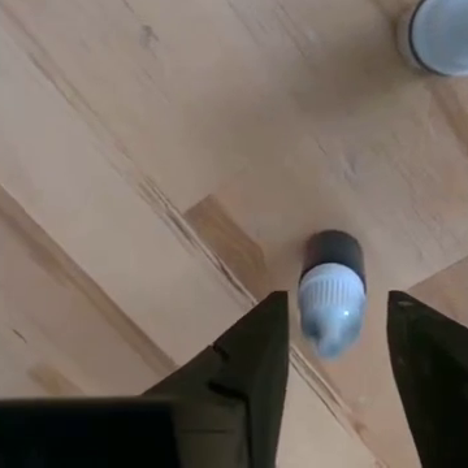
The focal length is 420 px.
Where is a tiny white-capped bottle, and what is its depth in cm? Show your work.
Location: (330, 286)
Edge pixels: (298, 294), (365, 294)
Size in pixels = 365 - 298 = 67 px
Actual size ≈ 1.7 cm
Distance = focal length · actual size / size in pixels = 420 · 1.7 / 67 = 10.7 cm
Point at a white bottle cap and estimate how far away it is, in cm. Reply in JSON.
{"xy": [460, 31], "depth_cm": 7.7}
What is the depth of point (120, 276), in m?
0.147
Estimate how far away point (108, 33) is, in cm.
11.7
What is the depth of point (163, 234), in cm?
13.9
